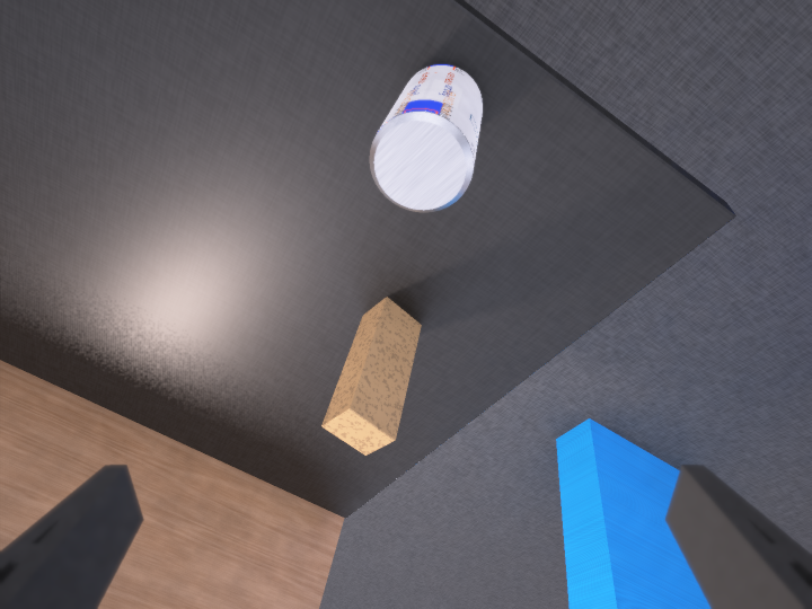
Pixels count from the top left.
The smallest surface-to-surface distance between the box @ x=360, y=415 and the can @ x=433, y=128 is 17.6 centimeters.
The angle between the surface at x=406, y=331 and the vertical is 0 degrees.
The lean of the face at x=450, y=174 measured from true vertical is 90 degrees.
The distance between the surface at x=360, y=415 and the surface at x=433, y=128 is 24.4 centimeters.
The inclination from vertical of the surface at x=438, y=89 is 0 degrees.
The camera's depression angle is 50 degrees.
